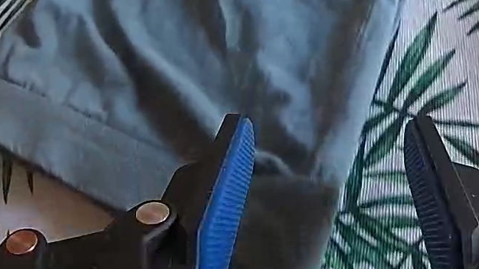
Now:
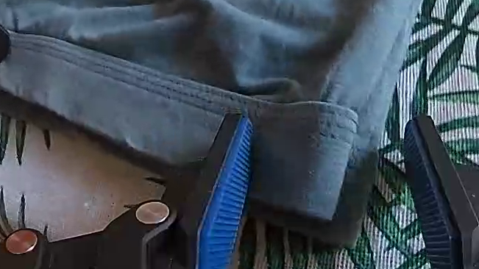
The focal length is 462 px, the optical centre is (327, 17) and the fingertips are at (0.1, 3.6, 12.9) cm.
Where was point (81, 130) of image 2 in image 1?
[63, 183]
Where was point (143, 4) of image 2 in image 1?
[123, 69]
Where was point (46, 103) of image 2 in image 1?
[34, 158]
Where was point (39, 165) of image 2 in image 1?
[23, 207]
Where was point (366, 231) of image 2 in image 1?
out of view
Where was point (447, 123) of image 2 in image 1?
[379, 199]
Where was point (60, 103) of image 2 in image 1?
[47, 158]
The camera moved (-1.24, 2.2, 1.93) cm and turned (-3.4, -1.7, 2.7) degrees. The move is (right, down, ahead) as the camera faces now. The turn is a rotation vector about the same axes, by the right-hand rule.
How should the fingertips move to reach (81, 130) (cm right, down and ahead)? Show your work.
In image 1: (63, 183)
Lens distortion: too large to triangulate
Estimated depth ≈ 14.8 cm
Right of the camera ≈ -9.0 cm
Down from the camera ≈ 4.1 cm
Offset = (right, down, depth) - fingertips = (-9.0, 4.1, 14.8) - (0.1, 3.6, 12.9) = (-9.1, 0.5, 1.9) cm
Between the fingers? no
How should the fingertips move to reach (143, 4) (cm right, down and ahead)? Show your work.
In image 1: (123, 69)
Lens distortion: too large to triangulate
Estimated depth ≈ 17.5 cm
Right of the camera ≈ -7.4 cm
Down from the camera ≈ -0.6 cm
Offset = (right, down, depth) - fingertips = (-7.4, -0.6, 17.5) - (0.1, 3.6, 12.9) = (-7.5, -4.2, 4.6) cm
Between the fingers? no
